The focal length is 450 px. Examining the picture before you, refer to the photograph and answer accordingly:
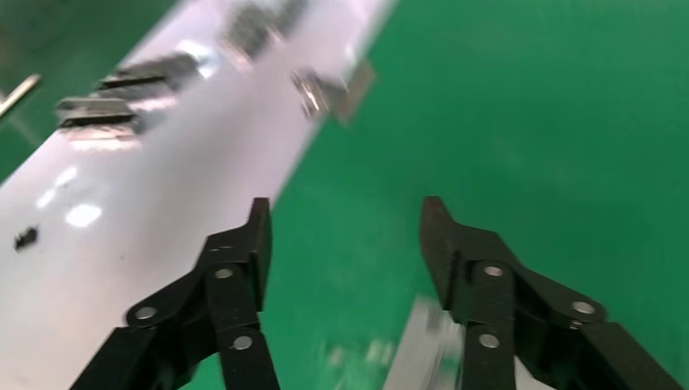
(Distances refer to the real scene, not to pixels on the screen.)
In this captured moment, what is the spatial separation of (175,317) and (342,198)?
0.24 m

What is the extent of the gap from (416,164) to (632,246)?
14.8 cm

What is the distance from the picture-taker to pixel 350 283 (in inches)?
11.91

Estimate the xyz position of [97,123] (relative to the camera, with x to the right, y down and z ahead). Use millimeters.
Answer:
(-333, -96, 580)

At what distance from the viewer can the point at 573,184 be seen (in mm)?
314

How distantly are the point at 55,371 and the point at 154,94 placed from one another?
15.96 inches

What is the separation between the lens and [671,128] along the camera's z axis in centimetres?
32.5

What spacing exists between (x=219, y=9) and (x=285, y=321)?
2.246 feet

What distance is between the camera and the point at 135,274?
1.386ft

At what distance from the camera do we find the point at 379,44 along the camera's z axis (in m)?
0.44

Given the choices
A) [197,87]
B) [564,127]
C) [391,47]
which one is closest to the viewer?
[564,127]

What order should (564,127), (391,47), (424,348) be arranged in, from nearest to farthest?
(424,348) < (564,127) < (391,47)

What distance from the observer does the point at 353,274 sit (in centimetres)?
30.6

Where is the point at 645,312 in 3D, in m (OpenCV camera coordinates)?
(0.168, 0.066, 0.260)

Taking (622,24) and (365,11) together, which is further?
(365,11)

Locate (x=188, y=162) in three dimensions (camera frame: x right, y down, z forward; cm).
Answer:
(-19.0, -4.0, 53.3)

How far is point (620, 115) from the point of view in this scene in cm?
33.9

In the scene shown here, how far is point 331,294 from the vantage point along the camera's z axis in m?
0.30

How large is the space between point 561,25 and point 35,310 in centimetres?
55.6

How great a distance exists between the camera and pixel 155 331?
97 millimetres

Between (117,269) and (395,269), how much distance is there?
0.950 ft

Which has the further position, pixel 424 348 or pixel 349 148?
pixel 349 148

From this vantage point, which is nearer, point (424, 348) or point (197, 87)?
point (424, 348)
